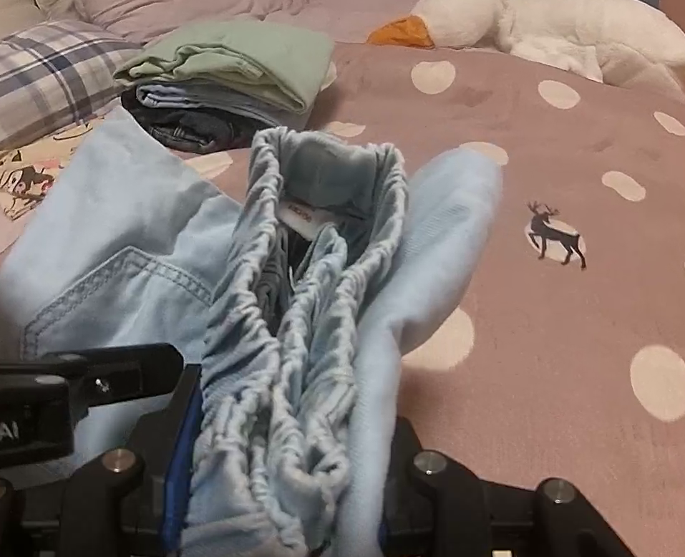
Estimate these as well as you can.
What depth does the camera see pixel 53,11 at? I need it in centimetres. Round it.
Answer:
82
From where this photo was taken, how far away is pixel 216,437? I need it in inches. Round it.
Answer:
3
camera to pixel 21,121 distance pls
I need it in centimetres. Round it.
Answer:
51
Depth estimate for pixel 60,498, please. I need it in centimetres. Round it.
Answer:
6
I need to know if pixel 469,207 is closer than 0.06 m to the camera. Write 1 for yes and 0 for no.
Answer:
0
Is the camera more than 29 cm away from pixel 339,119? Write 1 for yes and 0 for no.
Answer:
1
